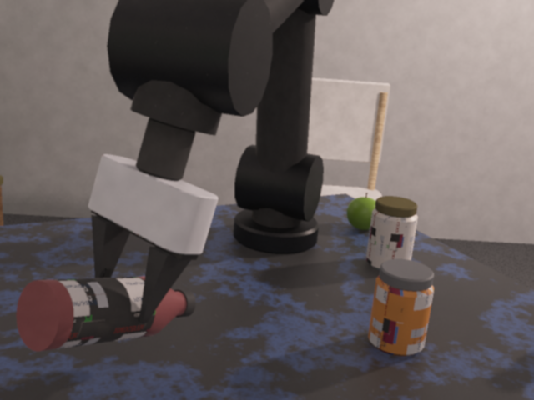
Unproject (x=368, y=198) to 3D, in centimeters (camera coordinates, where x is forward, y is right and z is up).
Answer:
(115.4, 18.1, 0.2)

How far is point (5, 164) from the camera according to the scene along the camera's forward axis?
3.073 meters

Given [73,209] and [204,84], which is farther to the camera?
[73,209]

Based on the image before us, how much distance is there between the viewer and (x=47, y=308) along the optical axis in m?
0.553

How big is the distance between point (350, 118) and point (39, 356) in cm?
176.3

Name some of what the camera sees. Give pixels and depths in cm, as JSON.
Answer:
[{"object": "jar", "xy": [391, 230], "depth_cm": 96.7}]

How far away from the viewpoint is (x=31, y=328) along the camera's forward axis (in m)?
0.564

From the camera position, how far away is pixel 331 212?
4.085ft

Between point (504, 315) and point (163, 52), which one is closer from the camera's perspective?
point (163, 52)

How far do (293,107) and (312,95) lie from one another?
4.395 feet

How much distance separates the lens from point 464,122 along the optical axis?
3.111 meters

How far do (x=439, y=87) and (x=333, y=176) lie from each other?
650 mm

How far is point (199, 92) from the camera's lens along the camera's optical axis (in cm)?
56.6

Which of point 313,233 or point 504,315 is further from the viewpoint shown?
point 313,233

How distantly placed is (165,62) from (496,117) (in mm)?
2830

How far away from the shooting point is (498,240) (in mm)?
3311

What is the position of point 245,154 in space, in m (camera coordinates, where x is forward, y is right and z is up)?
(1.038, -0.034, 0.073)

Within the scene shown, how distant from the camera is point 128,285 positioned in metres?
0.621
